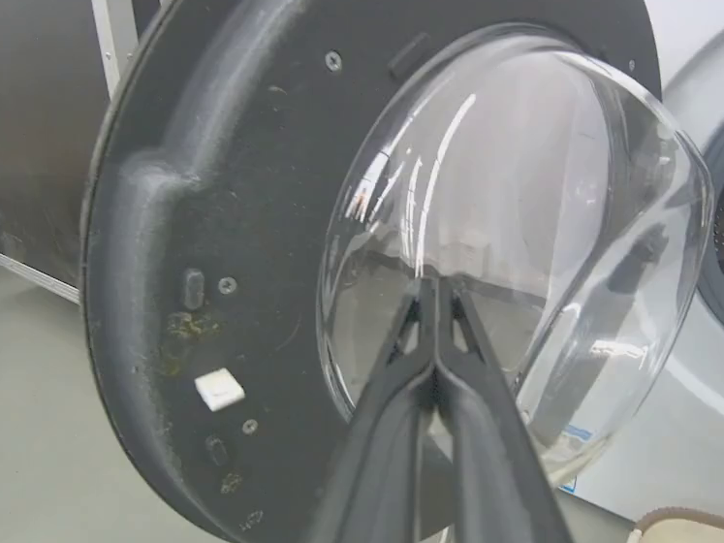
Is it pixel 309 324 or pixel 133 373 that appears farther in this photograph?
pixel 309 324

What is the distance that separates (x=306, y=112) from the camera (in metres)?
0.207

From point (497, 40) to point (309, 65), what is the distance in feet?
0.349

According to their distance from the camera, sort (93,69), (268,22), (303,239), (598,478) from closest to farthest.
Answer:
(268,22)
(303,239)
(598,478)
(93,69)

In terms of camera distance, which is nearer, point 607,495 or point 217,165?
point 217,165

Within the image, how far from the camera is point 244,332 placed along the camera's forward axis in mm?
218

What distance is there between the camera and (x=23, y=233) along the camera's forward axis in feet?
3.737

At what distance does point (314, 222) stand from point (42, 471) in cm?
91.3

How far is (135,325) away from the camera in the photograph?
19.7 centimetres

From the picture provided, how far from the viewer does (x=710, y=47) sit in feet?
1.290

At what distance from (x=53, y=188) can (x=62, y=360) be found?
445 millimetres

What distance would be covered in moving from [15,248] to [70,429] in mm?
488

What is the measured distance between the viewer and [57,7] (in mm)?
758

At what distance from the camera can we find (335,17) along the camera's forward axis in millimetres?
200

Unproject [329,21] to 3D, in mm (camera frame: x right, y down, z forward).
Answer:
(-14, -104, 199)

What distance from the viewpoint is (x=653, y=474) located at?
56.5 centimetres

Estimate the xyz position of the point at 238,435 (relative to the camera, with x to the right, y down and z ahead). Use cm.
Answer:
(-5.5, 7.5, 22.8)

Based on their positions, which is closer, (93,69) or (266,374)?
(266,374)

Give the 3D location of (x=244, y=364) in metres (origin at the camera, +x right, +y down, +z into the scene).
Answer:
(-0.051, 0.041, 0.221)

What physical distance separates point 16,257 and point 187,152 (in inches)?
49.87

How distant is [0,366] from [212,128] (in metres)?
1.302

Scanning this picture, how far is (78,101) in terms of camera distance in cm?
81.6

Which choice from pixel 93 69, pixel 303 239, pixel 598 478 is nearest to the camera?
pixel 303 239
